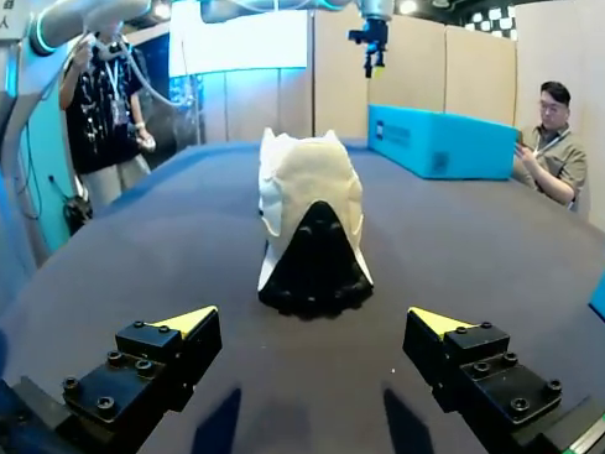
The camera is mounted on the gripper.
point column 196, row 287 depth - 218 mm
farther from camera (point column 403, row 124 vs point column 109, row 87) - point column 109, row 87
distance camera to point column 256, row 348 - 162 mm
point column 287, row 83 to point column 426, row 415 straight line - 2130 mm
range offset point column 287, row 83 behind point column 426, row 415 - 1723 mm
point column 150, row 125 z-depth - 1917 mm
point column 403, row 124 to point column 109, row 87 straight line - 1235 mm
